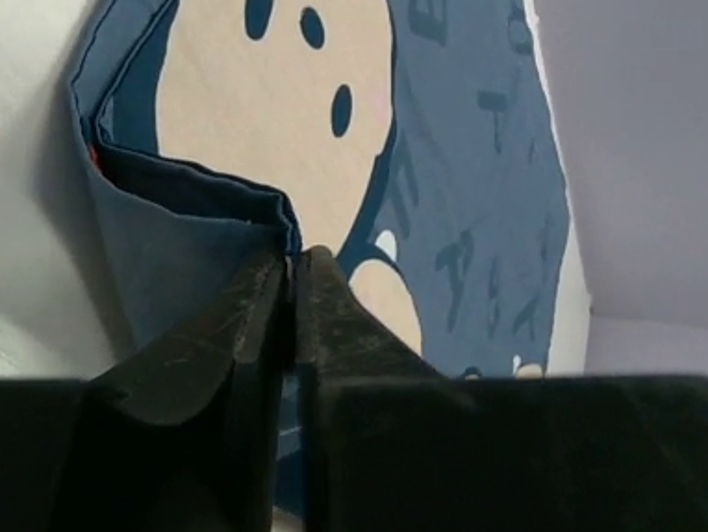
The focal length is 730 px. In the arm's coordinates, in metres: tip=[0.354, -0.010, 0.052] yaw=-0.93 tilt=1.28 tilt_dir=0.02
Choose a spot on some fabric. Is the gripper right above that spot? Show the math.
Fabric: at (306, 65)
Going straight down, the gripper lands at: (123, 250)
Offset right in the picture ≈ 0.083 m
Offset up in the picture ≈ 0.054 m
Picture right, in the arm's axes = (cos(yaw), sin(yaw)) = (cos(-0.93), sin(-0.93)) = (0.598, -0.802)
Picture up, in the arm's axes = (-sin(yaw), cos(yaw)) = (0.802, 0.598)
Move = offset right · picture right + offset up · picture up = 0.083 · (0.598, -0.802) + 0.054 · (0.802, 0.598) = (0.093, -0.034) m
Target = tip + move = (0.354, -0.010) + (0.093, -0.034) = (0.447, -0.044) m
Distance to move = √(0.093² + (-0.034)²) = 0.099 m
Lined up (within 0.02 m)? 0.099 ≥ 0.02, so no
